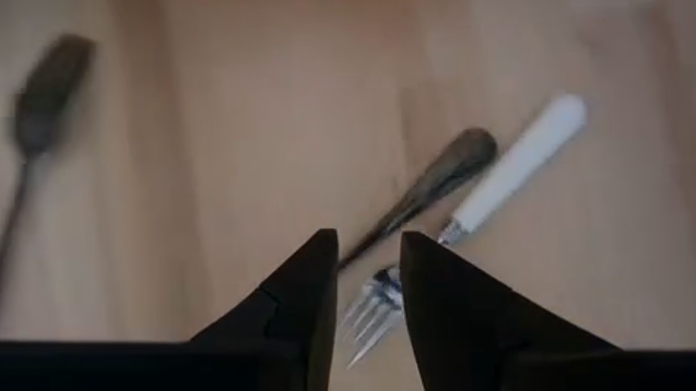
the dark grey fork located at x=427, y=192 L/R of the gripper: Right.
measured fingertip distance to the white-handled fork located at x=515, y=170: 14.4 cm.
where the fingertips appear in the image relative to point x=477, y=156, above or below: Below.
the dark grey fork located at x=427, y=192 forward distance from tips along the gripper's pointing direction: 12.1 cm.
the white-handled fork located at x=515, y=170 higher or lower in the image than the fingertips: Higher.
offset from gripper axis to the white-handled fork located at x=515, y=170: 7.7 cm to the right, 2.1 cm down.
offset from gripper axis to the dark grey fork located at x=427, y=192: 3.5 cm to the right, 3.3 cm down.
